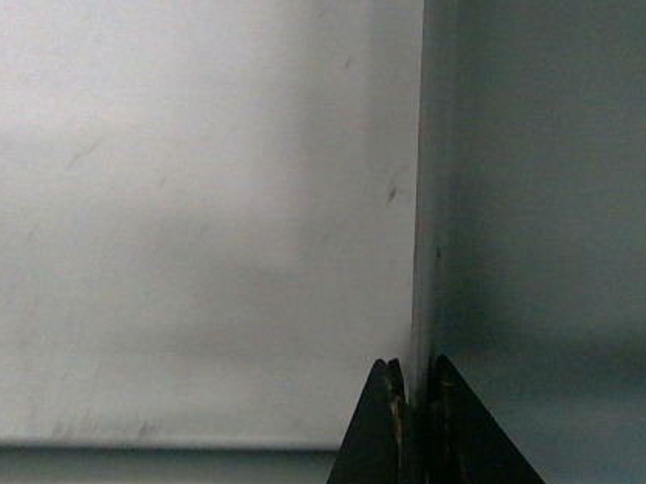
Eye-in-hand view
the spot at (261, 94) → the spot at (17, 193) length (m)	0.04
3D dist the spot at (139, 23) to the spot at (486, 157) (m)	0.06
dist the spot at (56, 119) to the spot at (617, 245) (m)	0.09
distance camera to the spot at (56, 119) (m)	0.10
